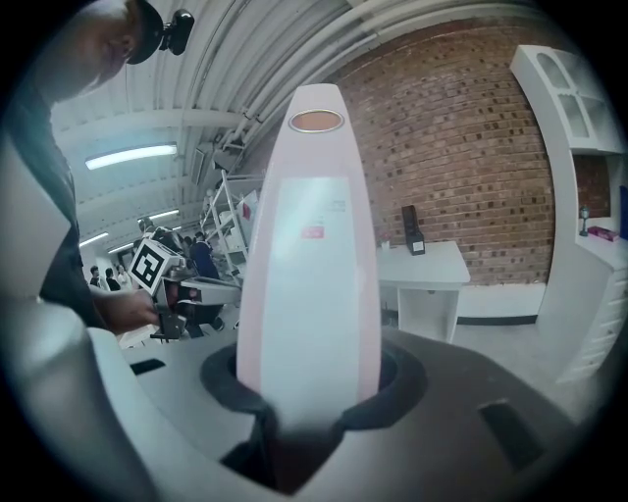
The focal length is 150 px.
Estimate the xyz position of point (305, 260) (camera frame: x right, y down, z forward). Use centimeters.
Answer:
(-0.4, 0.5, 7.5)

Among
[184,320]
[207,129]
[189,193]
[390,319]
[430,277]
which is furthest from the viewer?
[189,193]

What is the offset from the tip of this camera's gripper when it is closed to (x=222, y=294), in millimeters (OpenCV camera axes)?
(-138, 19, 102)

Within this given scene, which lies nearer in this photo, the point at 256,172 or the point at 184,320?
the point at 184,320

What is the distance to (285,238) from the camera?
78mm

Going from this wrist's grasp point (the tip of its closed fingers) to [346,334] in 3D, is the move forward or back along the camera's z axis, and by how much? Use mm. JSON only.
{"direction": "back", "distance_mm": 44}

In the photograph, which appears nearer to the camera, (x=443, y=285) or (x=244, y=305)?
(x=244, y=305)

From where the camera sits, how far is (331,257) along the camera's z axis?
0.07 m

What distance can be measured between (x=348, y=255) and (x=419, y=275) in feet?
2.59

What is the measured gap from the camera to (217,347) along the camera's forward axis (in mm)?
62

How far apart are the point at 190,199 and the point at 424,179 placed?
16.933 feet

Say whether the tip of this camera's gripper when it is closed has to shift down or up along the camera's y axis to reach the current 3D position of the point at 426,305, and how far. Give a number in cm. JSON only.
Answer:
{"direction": "down", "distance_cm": 39.9}

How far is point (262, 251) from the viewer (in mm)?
76

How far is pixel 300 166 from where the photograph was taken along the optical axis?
93 mm

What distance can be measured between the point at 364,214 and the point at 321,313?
0.189 feet

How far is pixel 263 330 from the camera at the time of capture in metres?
0.06

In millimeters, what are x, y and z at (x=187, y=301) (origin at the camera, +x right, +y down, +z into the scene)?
(-197, 81, 184)

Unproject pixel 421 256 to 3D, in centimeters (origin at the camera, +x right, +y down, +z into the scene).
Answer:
(68.1, 4.3, 82.0)

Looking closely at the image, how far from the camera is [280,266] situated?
0.244ft

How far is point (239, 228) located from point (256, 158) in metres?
1.24

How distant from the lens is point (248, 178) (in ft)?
5.84

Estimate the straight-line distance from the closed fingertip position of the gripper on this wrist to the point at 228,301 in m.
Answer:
0.17

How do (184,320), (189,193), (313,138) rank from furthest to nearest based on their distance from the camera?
1. (189,193)
2. (184,320)
3. (313,138)

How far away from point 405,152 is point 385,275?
0.92 metres

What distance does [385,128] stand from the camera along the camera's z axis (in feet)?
2.96

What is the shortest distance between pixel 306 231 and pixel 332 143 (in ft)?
0.25

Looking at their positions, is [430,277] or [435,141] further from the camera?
[435,141]
